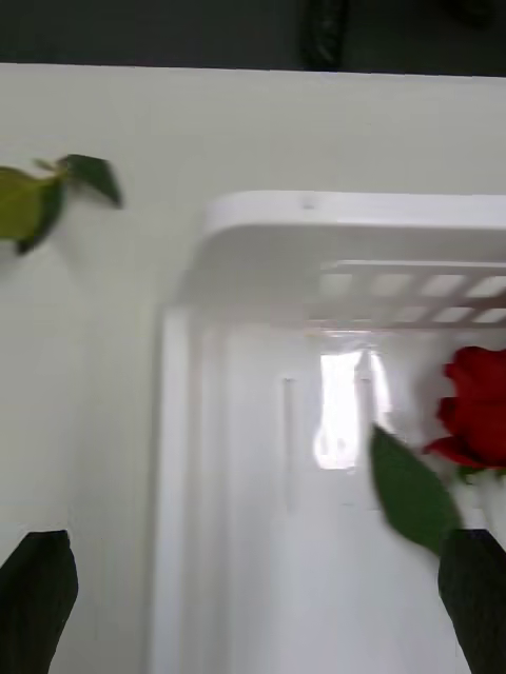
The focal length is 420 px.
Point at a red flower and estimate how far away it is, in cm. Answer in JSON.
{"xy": [480, 405], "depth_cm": 21.5}
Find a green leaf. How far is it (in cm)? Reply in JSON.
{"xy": [412, 493], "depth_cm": 22.3}
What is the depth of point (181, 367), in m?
0.218
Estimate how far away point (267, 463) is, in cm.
23.6
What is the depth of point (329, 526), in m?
0.230
